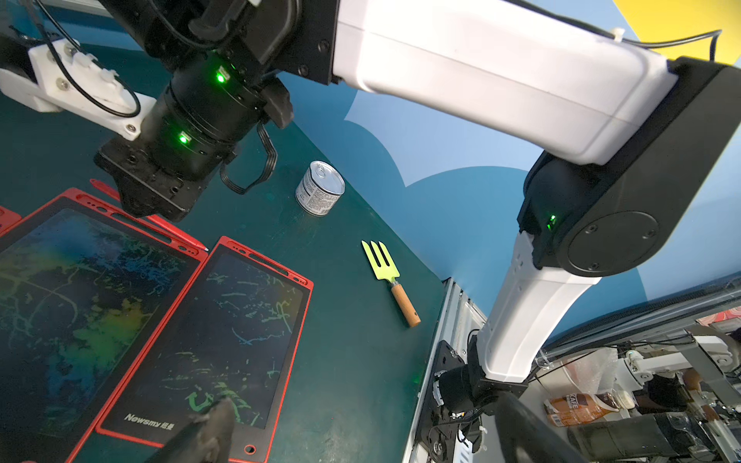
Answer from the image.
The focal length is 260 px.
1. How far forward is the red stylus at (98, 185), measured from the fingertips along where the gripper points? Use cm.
22.7 cm
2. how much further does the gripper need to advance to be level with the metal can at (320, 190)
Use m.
0.375 m
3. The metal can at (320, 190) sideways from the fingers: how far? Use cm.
left by 7.7 cm
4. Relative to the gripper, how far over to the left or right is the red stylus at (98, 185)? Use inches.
left by 11.7 in
